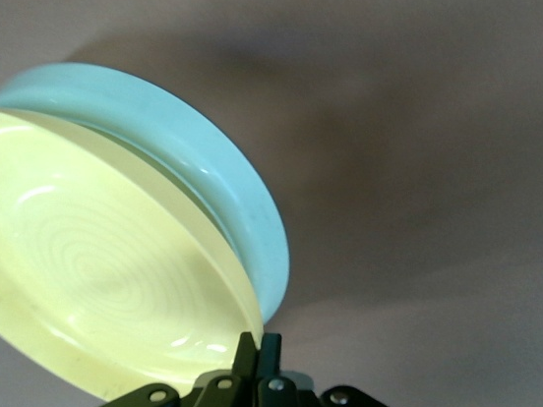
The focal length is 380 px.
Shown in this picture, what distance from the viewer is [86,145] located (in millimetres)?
124

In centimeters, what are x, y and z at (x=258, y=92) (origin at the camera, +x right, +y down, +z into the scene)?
(-0.5, -4.2, 14.8)

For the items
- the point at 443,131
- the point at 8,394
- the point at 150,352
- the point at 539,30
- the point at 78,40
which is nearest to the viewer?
the point at 539,30

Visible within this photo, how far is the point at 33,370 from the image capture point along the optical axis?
31.5cm

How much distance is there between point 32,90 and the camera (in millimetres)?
148

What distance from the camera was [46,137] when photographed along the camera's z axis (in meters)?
0.142

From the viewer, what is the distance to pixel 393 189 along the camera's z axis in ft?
0.499

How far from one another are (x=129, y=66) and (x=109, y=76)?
0.016m

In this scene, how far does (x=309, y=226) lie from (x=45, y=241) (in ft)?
0.395

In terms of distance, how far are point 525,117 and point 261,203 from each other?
0.099m

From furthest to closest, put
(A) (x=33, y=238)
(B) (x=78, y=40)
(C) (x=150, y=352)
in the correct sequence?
(C) (x=150, y=352)
(A) (x=33, y=238)
(B) (x=78, y=40)

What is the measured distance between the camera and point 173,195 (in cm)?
12.8

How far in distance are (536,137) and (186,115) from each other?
12.4 centimetres

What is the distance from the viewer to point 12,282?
0.192 m

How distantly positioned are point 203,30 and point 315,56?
0.042 meters

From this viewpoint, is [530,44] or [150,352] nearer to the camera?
[530,44]

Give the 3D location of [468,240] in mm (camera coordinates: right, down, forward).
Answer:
(82, 15, 155)

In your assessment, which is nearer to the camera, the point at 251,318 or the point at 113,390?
the point at 251,318

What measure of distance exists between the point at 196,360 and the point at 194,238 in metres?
0.093

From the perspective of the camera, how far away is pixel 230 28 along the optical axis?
13.8cm

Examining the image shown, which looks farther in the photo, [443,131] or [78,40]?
[78,40]

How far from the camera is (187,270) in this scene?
16.0 centimetres

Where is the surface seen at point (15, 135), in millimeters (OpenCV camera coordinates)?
(-94, -25, 144)
